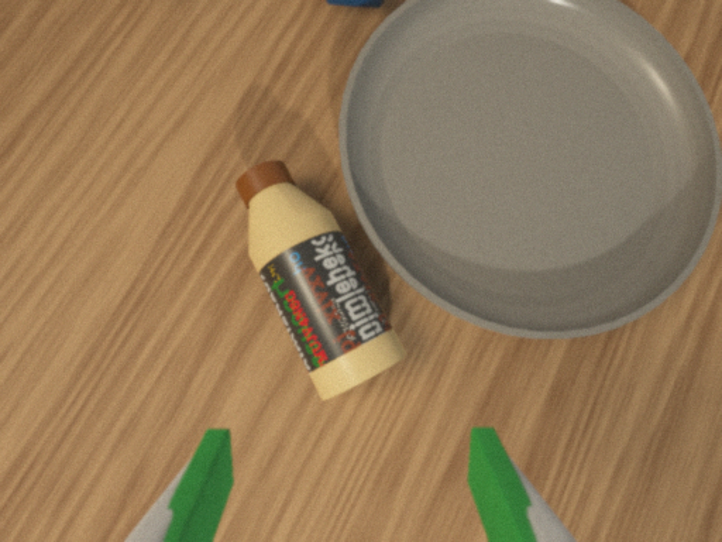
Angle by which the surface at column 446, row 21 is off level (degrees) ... 30
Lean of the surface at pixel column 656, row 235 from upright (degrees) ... 65
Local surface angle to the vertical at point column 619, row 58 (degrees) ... 61
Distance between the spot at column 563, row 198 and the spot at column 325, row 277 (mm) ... 164
